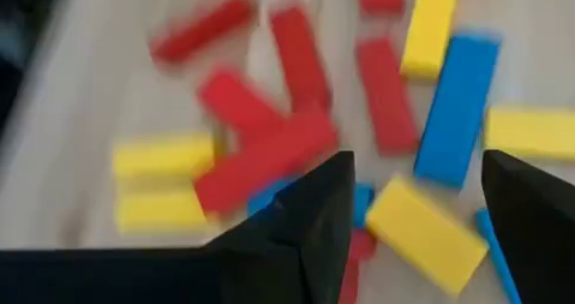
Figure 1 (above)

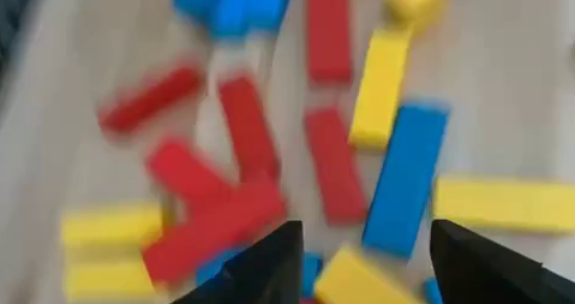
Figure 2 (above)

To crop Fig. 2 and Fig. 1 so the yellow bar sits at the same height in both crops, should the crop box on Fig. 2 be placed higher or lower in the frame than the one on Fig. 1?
lower
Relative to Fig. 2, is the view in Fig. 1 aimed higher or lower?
lower
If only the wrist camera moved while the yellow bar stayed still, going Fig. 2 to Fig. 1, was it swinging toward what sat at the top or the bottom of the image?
the bottom
